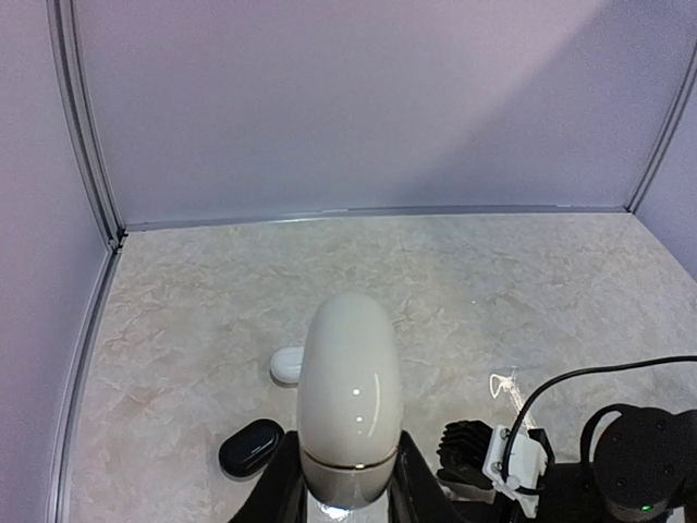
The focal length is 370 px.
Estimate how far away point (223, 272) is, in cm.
47.9
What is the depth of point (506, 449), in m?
0.198
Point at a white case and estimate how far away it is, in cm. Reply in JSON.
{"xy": [350, 381], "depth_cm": 7.4}
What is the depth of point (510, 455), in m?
0.195
